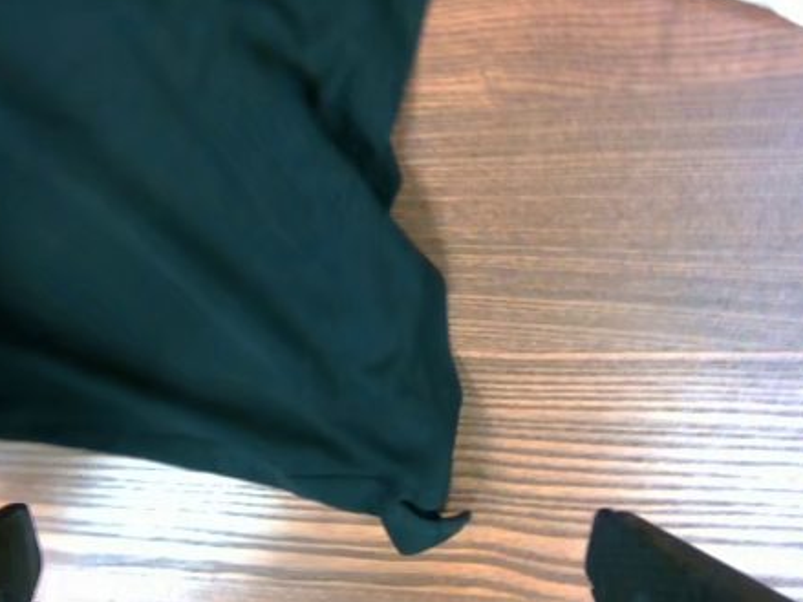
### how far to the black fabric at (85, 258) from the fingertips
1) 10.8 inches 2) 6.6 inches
1

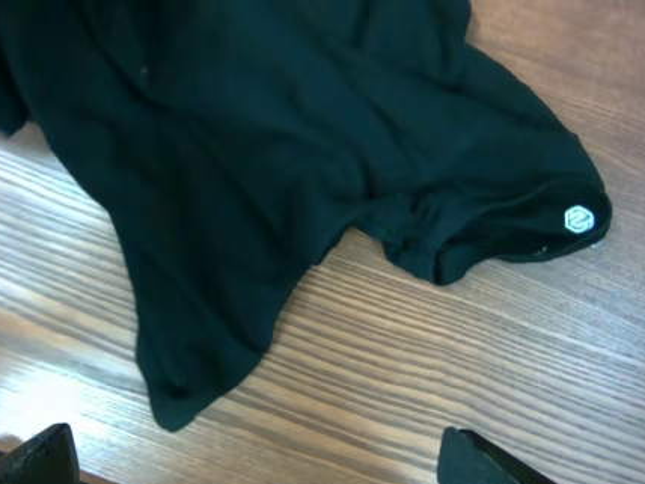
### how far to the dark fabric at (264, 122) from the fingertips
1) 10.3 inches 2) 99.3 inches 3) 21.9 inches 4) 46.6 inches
1

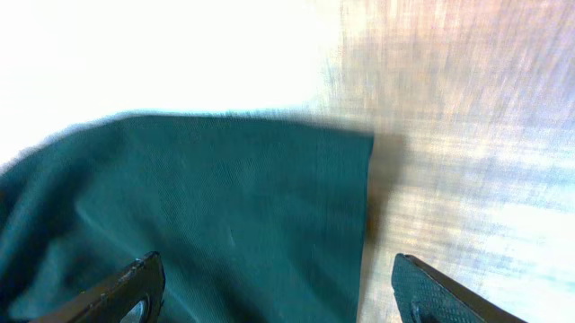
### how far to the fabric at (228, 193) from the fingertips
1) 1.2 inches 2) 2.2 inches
2

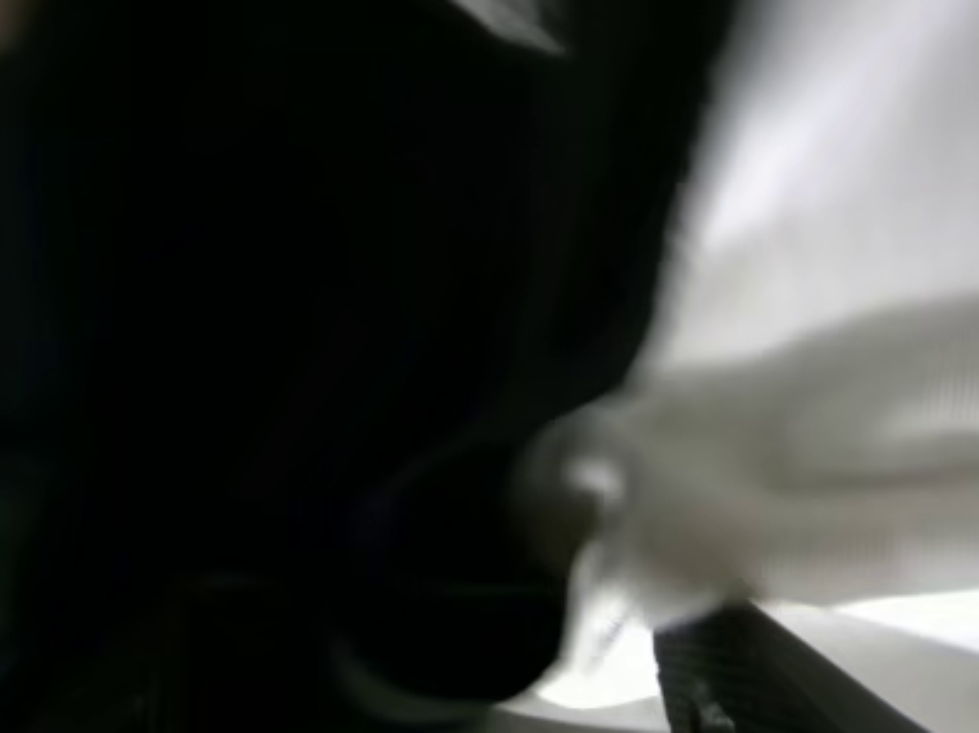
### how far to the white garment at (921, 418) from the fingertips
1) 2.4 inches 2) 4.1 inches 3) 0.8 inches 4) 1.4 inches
1

